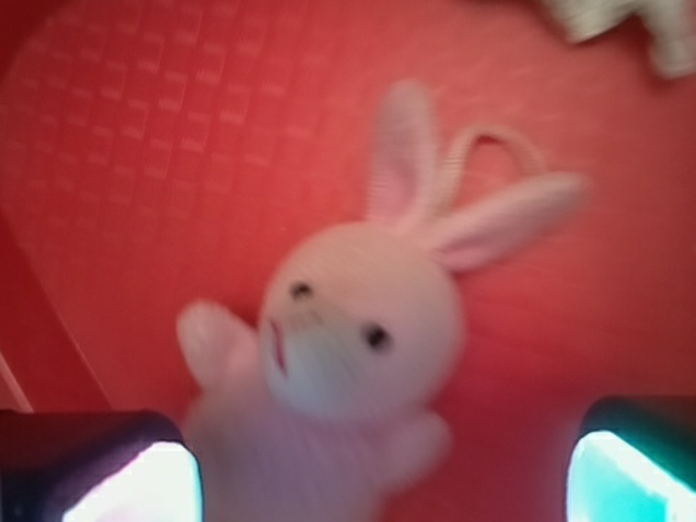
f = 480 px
Operator: Camera distance of the pink bunny located at (344, 367)? In cm, please. Not visible? Then just say "can't see it".
Robot: 7.9 centimetres
Operator: what is distance between the surface at (290, 376) and the surface at (151, 263)
In cm, please.
Robot: 5.8 centimetres
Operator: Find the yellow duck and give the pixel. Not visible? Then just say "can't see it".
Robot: can't see it
